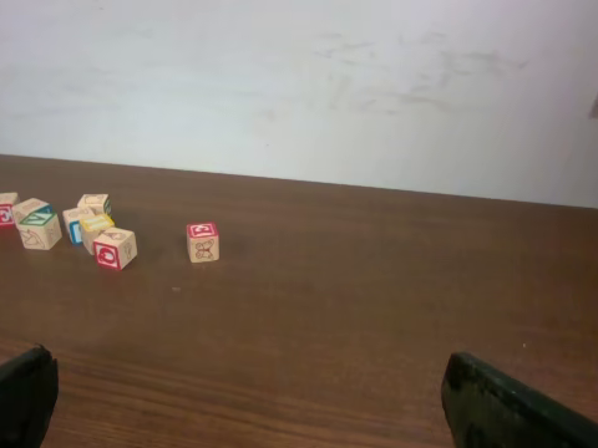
how far to the red-lettered pale wooden cube at (203, 232) from the fingertips
Round it.
0.33 meters
